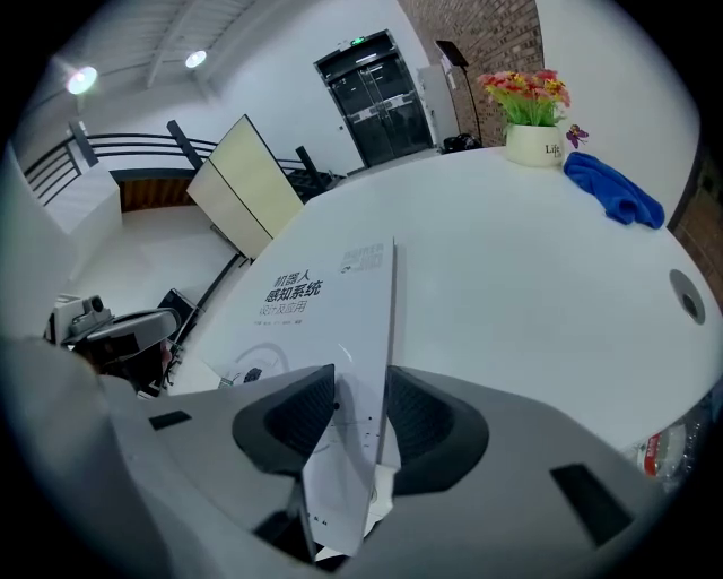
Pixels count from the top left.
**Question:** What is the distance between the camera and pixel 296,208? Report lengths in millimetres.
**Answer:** Around 2171 millimeters.

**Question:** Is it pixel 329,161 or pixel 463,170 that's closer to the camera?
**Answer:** Pixel 463,170.

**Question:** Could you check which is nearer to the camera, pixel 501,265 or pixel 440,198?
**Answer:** Pixel 501,265.

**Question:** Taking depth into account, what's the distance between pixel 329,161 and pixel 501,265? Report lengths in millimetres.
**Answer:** Around 5714 millimeters.

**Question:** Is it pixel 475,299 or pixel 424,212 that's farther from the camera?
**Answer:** Pixel 424,212.

